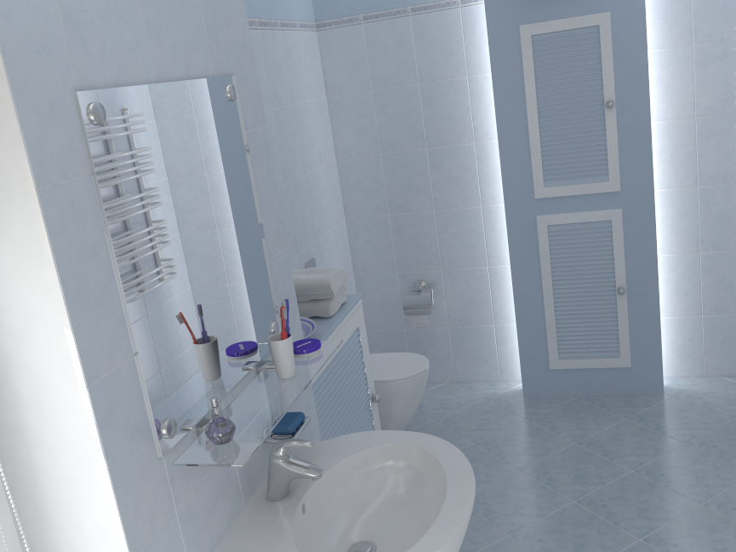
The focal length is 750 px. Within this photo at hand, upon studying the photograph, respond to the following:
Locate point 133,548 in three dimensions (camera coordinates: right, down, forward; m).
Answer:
(-0.41, 0.48, 1.34)

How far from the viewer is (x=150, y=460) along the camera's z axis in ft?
4.61

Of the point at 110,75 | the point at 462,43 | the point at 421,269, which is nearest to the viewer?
the point at 110,75

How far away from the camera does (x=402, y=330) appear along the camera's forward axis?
14.1ft

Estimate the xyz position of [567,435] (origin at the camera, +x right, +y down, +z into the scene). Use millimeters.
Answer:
(933, 747, 3537)

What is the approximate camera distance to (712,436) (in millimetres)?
3343

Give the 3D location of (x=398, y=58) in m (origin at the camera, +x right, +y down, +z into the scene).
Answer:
(0.16, -1.11, 3.85)

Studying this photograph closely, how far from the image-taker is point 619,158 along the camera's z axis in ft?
11.5

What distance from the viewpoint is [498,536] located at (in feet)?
9.46

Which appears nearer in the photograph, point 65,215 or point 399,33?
point 65,215

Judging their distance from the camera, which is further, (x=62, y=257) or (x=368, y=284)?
(x=368, y=284)

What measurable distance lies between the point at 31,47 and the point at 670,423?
3.20m

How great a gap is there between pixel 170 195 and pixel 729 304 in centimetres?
318

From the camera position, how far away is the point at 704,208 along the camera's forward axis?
367cm

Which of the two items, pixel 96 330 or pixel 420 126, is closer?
pixel 96 330

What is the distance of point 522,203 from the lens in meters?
3.70

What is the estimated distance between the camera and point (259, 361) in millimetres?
1873

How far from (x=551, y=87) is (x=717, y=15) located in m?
0.80

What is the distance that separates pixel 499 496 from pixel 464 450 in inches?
16.9

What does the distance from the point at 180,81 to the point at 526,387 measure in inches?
113

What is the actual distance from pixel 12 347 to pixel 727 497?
267 cm

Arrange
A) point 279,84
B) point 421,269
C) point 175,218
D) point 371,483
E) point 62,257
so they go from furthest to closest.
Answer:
1. point 421,269
2. point 279,84
3. point 371,483
4. point 175,218
5. point 62,257

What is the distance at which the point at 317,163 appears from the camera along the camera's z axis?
12.5 feet
